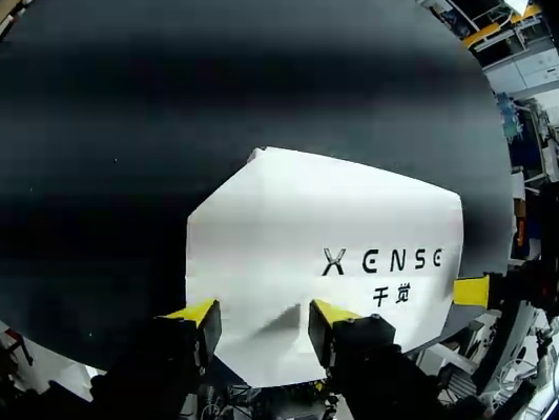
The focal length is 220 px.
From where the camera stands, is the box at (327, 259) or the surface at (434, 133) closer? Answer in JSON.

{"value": "box at (327, 259)"}

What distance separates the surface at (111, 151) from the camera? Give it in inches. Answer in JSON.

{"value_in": 4.8}

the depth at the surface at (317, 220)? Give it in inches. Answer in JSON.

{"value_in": 4.9}

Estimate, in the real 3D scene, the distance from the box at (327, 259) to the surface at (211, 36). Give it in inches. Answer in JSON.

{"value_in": 7.9}

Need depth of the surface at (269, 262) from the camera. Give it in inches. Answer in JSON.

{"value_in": 4.4}

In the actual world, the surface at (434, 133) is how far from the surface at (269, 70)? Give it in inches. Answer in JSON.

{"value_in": 8.0}

